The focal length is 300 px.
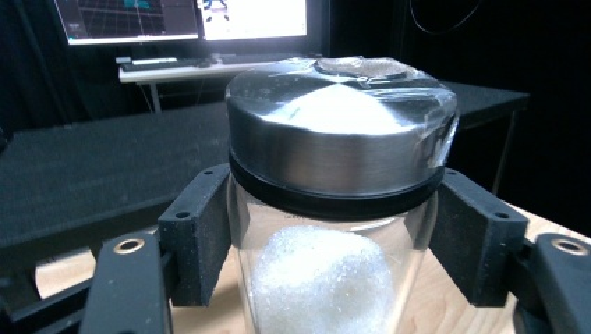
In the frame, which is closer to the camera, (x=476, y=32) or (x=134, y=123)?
(x=134, y=123)

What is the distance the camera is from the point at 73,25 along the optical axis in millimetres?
1430

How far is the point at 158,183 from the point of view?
0.18 m

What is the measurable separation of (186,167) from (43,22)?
194.7cm

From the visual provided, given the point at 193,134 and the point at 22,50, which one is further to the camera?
the point at 22,50

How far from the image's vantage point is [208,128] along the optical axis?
0.892 ft

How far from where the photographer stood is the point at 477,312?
14.03 inches

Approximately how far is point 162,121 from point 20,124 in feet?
5.66

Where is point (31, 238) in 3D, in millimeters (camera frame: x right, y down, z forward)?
(-125, 34, 143)

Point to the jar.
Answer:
(342,139)

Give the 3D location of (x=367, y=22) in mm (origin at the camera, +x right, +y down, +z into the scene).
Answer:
(332, -650, 1356)

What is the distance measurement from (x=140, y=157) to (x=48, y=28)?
1.90m

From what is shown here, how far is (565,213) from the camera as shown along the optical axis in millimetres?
1029

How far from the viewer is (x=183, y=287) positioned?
72 millimetres

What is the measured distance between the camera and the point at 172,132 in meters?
0.27

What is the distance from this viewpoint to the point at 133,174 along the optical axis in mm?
194

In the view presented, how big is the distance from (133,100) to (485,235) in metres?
2.04

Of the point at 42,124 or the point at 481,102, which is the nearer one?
the point at 481,102
